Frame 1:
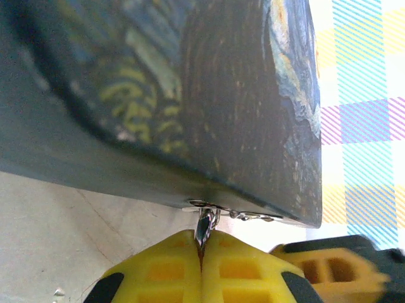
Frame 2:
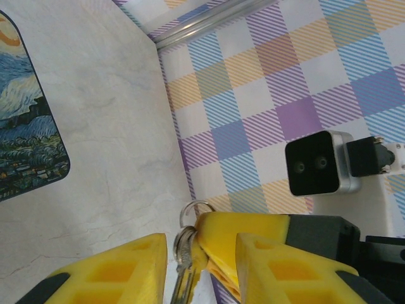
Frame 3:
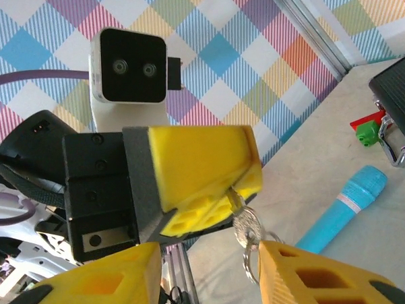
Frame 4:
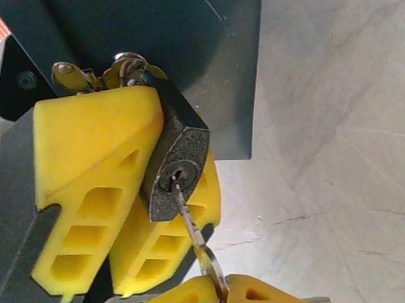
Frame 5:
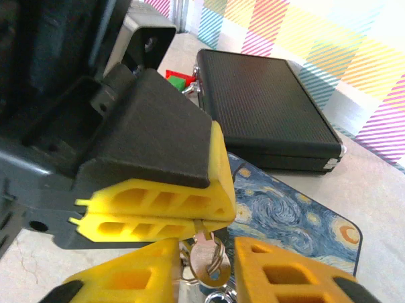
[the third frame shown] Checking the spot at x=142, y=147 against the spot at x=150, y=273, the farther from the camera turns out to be the spot at x=142, y=147.
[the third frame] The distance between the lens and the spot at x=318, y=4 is 0.699 m.
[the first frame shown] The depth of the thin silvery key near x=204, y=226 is 0.086 m.
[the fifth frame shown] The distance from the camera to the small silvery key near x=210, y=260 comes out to 0.097 m.
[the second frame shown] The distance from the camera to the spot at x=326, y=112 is 0.587 m.
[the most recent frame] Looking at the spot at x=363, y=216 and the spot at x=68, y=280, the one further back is the spot at x=363, y=216.
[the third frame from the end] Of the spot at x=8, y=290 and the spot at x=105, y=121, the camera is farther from the spot at x=8, y=290.
